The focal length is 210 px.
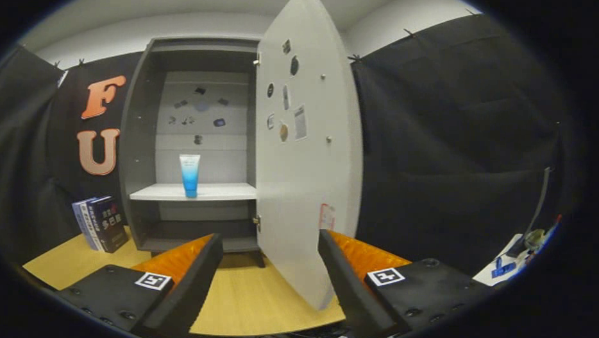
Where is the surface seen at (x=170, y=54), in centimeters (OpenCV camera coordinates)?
(-46.5, -50.0, 56.6)

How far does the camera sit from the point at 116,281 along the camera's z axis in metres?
0.05

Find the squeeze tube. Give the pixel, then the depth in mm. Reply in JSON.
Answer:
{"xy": [189, 175], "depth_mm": 462}

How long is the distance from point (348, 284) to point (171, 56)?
0.91 meters

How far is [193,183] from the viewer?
1.540ft

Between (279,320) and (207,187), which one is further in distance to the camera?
(207,187)

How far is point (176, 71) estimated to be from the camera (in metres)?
0.71

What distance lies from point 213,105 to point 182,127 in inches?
6.83

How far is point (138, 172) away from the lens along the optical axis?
0.50 metres

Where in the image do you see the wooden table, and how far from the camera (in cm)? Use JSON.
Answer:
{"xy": [245, 304], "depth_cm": 42.3}

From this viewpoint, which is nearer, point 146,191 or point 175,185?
point 146,191

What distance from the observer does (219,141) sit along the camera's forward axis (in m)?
0.81

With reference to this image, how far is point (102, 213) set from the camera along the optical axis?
1.544 ft

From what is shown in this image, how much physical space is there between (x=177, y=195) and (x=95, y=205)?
364 mm

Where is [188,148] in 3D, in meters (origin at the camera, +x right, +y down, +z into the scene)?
(-0.439, -0.093, 0.754)

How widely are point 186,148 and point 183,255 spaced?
30.36 inches

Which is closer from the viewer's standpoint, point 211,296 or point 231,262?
point 211,296

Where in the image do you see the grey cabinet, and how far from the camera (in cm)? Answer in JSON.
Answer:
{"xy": [139, 137], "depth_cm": 50.6}

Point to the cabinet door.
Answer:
(306, 142)

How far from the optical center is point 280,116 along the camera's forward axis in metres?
0.42

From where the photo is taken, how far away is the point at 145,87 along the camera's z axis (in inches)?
19.46
